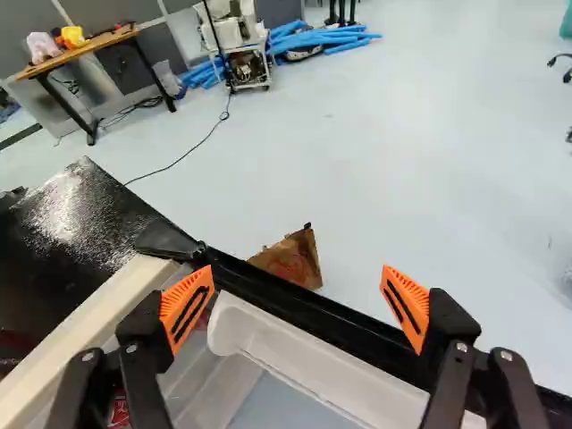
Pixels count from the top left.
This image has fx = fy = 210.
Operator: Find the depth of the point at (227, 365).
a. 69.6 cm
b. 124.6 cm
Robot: a. 69.6 cm
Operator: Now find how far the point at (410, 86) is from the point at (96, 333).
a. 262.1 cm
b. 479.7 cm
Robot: a. 262.1 cm
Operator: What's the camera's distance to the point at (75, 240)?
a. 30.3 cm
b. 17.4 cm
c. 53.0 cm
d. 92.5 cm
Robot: a. 30.3 cm
